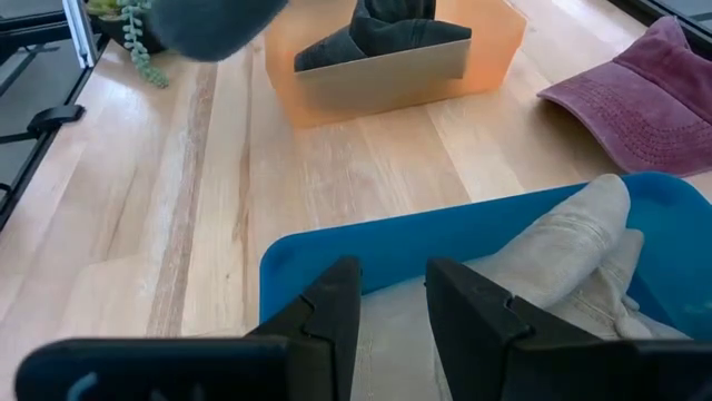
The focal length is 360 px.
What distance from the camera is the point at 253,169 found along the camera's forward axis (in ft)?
1.142

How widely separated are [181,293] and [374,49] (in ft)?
0.958

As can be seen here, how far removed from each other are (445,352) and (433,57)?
1.018 feet

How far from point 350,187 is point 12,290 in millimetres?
286

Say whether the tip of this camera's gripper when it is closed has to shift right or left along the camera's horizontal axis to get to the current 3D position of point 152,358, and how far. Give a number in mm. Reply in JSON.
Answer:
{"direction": "left", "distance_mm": 31}

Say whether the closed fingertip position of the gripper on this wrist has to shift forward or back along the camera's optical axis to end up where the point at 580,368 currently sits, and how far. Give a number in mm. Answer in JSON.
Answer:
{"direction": "back", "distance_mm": 65}

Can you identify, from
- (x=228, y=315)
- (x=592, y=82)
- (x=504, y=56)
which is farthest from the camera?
(x=504, y=56)

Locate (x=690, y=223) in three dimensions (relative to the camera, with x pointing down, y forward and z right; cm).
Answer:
(1.1, 20.0, 18.6)

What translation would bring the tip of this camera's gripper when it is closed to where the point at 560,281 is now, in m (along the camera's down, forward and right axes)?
(0.019, 0.065, 0.088)

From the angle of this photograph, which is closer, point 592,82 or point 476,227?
point 476,227

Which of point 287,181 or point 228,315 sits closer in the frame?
point 228,315

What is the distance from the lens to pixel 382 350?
18.5cm

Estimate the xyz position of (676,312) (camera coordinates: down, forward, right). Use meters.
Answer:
(0.065, 0.212, 0.189)

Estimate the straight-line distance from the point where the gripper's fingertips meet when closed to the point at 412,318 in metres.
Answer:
0.099

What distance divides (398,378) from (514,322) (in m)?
0.127

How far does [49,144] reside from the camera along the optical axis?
0.406m

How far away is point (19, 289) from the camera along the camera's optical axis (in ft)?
0.942

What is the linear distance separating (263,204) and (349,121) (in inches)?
5.09

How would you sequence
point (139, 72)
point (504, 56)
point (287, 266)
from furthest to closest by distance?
point (139, 72), point (504, 56), point (287, 266)

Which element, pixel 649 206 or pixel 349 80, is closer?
pixel 649 206

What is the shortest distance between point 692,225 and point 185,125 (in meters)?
0.444

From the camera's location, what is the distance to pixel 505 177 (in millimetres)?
311

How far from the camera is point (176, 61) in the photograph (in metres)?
0.497

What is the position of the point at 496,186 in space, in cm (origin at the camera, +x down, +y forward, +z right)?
(-1.4, 30.6, 11.8)

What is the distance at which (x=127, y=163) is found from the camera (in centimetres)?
37.2

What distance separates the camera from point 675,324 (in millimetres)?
213

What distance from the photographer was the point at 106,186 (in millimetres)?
353
